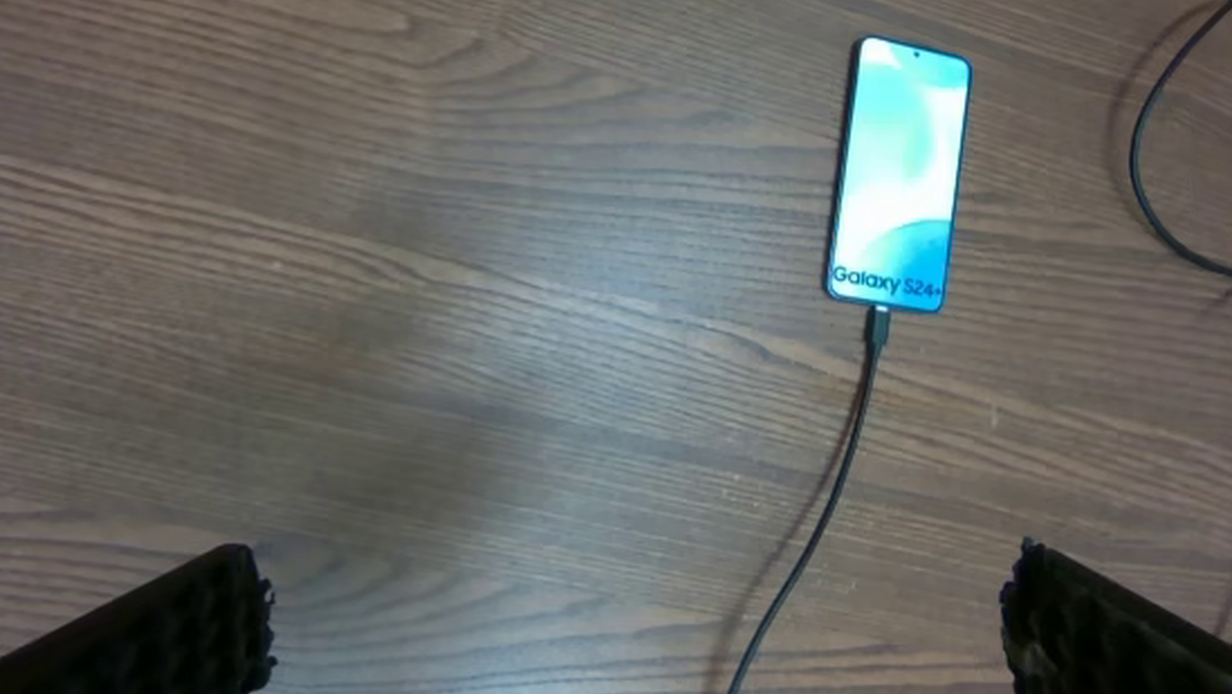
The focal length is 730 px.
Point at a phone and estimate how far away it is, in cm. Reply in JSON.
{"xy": [907, 115], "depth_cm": 43.1}
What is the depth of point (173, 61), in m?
0.365
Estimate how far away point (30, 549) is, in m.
0.350
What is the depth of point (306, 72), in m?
0.377
